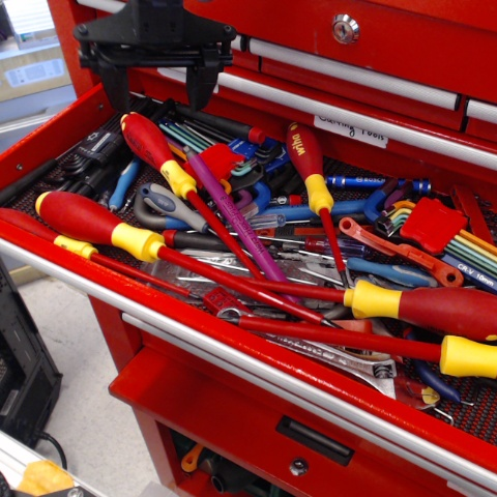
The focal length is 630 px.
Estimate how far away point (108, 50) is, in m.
0.41
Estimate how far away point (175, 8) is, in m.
0.39
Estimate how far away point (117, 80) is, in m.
0.42
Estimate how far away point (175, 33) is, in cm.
40.3
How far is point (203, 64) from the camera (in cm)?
43.3
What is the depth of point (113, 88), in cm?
43.0
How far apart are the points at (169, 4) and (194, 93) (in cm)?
9.6
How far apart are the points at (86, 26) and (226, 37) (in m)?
0.09
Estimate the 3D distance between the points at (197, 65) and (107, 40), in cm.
6.1
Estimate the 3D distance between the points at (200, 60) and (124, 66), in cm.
5.1
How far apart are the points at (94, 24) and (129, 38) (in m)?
0.02
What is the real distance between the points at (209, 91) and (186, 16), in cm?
5.3
